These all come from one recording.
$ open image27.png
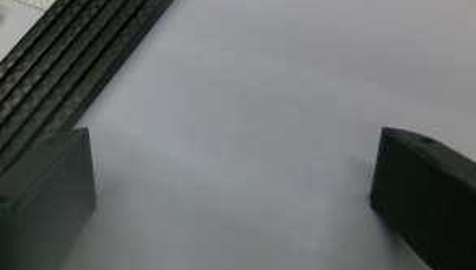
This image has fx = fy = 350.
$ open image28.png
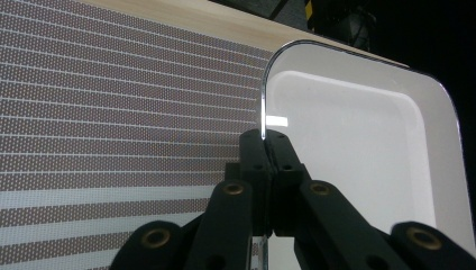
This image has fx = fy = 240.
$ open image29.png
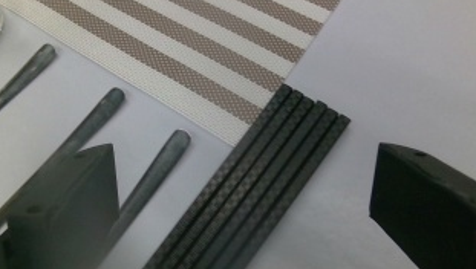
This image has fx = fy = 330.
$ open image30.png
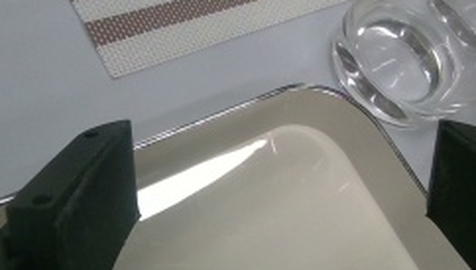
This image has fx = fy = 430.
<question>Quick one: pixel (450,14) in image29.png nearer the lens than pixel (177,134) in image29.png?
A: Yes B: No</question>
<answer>B</answer>
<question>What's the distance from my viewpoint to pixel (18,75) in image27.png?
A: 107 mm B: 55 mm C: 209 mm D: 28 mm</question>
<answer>A</answer>
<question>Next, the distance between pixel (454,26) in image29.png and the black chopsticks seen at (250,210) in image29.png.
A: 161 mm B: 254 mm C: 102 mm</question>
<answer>A</answer>
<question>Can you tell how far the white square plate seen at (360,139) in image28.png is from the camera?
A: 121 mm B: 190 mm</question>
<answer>B</answer>
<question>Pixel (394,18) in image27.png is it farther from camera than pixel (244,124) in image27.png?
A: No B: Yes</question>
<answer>B</answer>
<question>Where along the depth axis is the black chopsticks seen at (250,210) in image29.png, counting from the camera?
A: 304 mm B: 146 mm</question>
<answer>B</answer>
